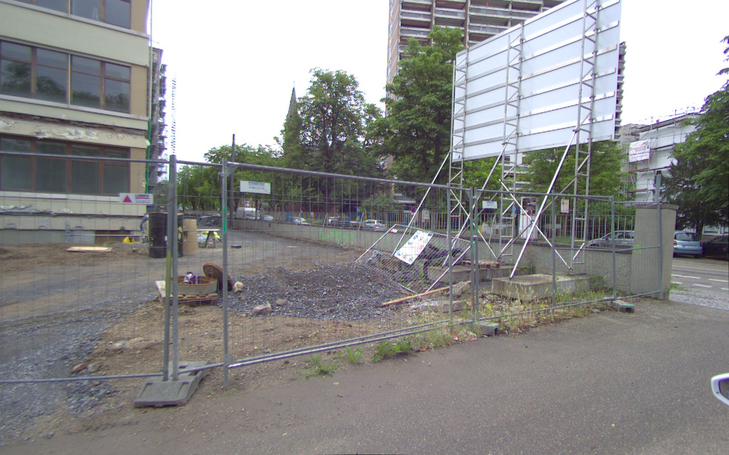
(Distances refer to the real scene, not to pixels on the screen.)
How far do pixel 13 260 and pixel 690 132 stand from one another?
32.3m

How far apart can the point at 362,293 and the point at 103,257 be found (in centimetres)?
950

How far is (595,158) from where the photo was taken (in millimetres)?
29534

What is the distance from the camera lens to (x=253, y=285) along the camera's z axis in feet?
21.1

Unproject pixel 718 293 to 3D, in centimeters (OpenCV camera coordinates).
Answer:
(891, 155, 948)

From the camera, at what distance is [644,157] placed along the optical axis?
38.8 metres

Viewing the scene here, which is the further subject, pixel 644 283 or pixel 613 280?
pixel 613 280

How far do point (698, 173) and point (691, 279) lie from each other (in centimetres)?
1474

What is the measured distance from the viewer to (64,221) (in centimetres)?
1832

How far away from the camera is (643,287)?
8013 mm

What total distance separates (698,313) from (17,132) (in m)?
25.3

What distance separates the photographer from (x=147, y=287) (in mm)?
7479

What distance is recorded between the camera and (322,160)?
29.0 metres

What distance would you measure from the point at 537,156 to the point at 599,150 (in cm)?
499

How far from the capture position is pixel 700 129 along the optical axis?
20812 millimetres

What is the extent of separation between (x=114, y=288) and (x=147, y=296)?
1262mm

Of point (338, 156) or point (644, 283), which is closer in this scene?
point (644, 283)

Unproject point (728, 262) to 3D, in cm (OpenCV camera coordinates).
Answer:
(1696, 148, 1756)

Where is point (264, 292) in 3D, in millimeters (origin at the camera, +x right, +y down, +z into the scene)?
(-1723, 999, 6241)

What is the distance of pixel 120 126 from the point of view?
19.5 m

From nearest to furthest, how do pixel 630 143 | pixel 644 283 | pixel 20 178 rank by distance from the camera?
pixel 644 283, pixel 20 178, pixel 630 143

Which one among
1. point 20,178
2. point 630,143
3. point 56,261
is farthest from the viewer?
point 630,143

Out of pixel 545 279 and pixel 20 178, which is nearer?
pixel 545 279
